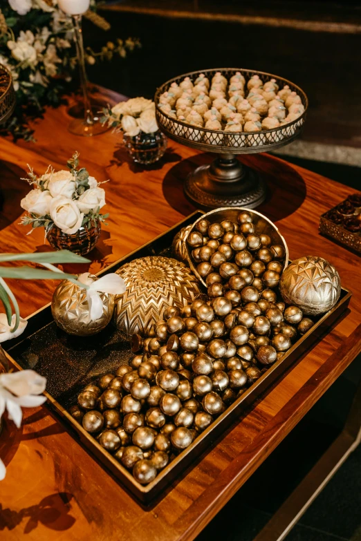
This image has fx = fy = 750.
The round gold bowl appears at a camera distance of 1114 mm.
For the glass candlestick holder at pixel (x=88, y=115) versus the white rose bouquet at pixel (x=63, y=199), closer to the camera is the white rose bouquet.
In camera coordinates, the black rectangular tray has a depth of 1046 mm.
